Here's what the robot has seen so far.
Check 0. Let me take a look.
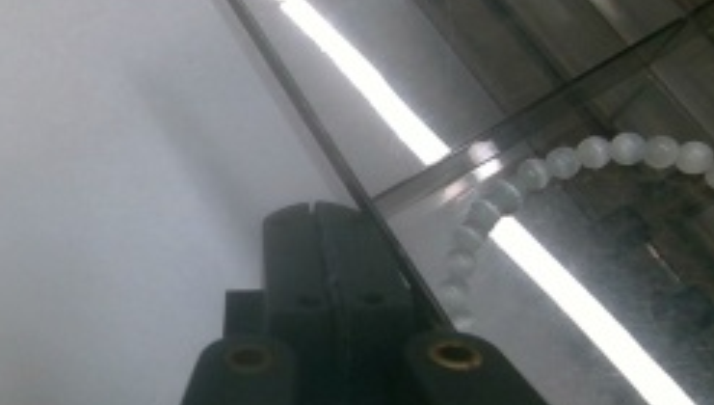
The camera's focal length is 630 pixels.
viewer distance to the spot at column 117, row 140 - 8.1in
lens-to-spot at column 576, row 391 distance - 7.0in
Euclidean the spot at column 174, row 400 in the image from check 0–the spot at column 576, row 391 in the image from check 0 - 4.5in
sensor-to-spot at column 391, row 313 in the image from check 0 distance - 3.1in
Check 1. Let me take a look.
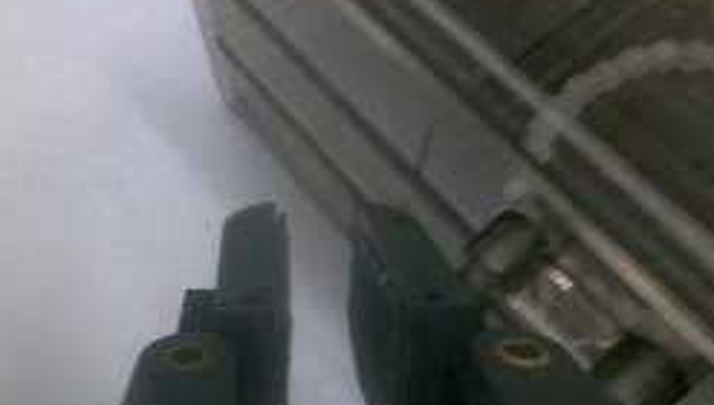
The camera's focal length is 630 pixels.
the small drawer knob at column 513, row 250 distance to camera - 3.4in
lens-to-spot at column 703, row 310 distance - 3.4in
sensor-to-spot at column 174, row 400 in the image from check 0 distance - 7.2in
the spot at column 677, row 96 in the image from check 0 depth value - 7.9in
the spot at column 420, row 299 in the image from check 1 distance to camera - 2.9in
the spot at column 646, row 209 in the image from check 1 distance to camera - 3.5in
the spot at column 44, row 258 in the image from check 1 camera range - 7.4in
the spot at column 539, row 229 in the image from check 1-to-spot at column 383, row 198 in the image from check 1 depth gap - 2.5in
